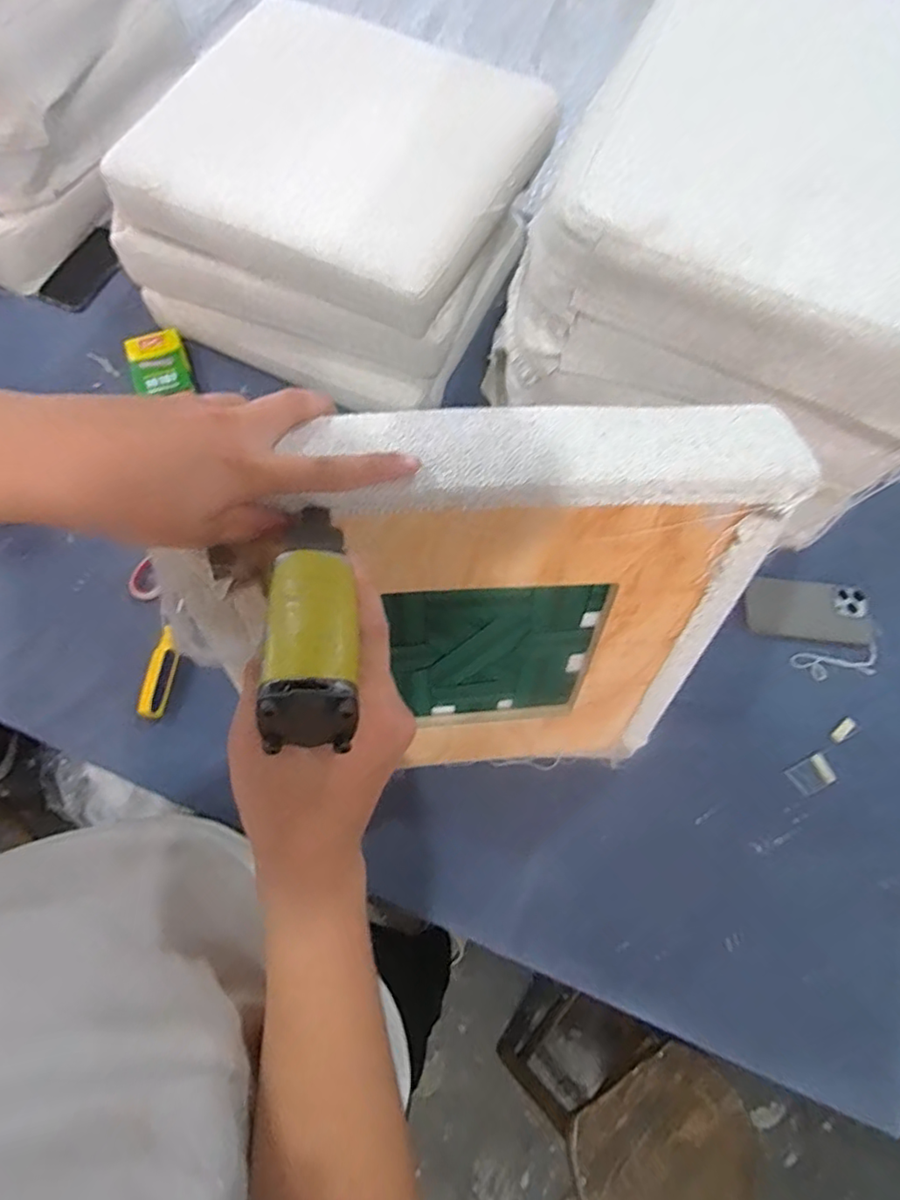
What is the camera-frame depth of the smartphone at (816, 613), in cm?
79.2
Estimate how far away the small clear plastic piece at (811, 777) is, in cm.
71.8
